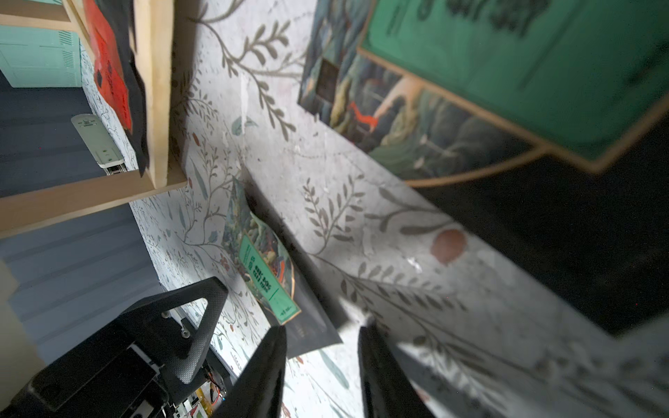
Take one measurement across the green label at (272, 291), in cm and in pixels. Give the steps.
True span: about 4.9 cm
Opposite edges: (240, 247), (291, 318)
Span in the image = sqrt((291 - 240)^2 + (318 - 247)^2) = 87 px
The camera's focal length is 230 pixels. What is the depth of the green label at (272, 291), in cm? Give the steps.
Distance from the camera = focal length * true span / span in the image = 230 * 4.9 / 87 = 13.0 cm
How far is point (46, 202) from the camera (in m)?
0.14
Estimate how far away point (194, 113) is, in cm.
14.4
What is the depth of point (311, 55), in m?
0.07
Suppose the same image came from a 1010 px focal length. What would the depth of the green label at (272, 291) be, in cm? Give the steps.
Distance from the camera = focal length * true span / span in the image = 1010 * 4.9 / 87 = 56.9 cm
